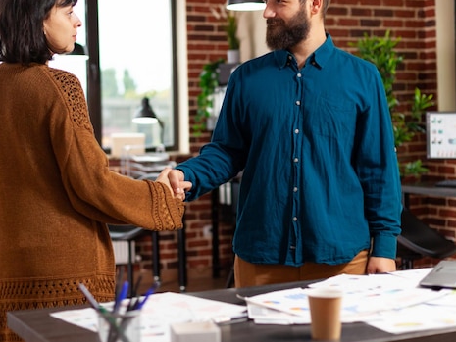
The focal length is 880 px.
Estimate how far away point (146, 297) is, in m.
1.58
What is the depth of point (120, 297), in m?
1.57
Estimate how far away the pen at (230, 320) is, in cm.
188.1
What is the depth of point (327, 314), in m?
1.70
